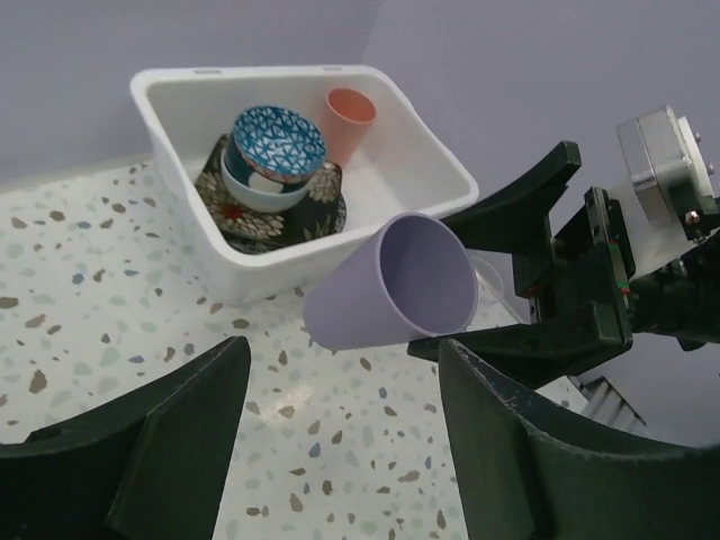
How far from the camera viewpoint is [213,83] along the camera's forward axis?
58.8cm

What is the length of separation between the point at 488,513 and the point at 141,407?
0.237 feet

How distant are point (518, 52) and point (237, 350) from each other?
68.6cm

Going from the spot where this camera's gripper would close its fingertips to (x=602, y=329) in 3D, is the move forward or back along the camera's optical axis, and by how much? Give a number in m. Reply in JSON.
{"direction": "forward", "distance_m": 0.057}

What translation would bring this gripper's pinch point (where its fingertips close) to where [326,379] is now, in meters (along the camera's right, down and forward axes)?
(-0.044, 0.113, 0.421)

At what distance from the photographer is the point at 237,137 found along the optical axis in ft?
1.71

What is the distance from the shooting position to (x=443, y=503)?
21.13 inches

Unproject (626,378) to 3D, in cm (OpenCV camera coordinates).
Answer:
(43.3, 17.6, 72.7)

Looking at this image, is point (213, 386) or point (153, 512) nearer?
point (153, 512)

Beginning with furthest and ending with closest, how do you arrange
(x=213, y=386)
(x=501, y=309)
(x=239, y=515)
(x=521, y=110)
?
(x=501, y=309) → (x=521, y=110) → (x=239, y=515) → (x=213, y=386)

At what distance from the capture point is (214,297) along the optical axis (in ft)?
1.88

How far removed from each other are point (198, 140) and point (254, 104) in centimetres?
9.9

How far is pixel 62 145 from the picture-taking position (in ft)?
1.89

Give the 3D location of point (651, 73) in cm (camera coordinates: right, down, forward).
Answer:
(36.4, -25.5, 55.4)

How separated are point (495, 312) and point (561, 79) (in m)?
0.37

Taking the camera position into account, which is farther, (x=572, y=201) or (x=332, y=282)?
(x=572, y=201)

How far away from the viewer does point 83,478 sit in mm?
58

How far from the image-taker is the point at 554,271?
0.28 meters

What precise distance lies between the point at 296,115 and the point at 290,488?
459mm

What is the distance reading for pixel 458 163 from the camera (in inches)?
27.31

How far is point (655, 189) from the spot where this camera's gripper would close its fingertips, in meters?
0.15

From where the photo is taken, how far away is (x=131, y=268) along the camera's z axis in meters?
0.55

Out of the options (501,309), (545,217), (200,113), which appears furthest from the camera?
(501,309)

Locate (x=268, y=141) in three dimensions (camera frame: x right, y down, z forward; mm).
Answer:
(-121, -162, 537)

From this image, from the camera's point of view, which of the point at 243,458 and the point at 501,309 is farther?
the point at 501,309

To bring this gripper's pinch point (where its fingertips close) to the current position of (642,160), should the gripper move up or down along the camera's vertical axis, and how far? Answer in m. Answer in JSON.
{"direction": "up", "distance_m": 0.075}

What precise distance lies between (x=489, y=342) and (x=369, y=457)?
0.34 metres
